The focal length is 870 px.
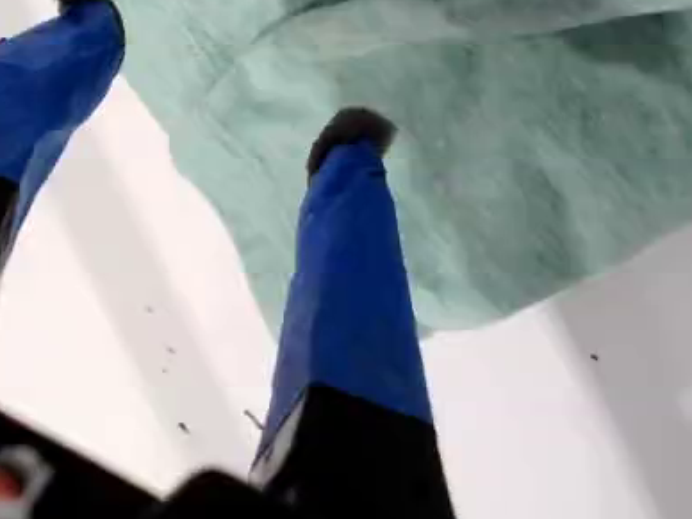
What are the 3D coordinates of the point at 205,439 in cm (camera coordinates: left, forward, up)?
(5.1, 31.7, -6.5)

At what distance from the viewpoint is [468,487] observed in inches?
10.54

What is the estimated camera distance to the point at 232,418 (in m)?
0.30

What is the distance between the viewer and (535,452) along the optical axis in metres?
0.25

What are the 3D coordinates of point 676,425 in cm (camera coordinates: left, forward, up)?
(-8.3, 22.6, -4.1)

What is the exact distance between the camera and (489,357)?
243 mm

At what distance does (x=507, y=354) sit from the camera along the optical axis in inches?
9.46

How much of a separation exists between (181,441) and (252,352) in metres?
0.06

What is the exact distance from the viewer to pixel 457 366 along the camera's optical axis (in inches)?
9.82

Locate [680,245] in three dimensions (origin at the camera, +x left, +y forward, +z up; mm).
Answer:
(-76, 203, 3)

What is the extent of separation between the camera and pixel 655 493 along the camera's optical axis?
238 millimetres

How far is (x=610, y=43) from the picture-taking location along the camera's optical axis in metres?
0.18

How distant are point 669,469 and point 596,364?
3.3cm

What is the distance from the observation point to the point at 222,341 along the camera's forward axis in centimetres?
29.0
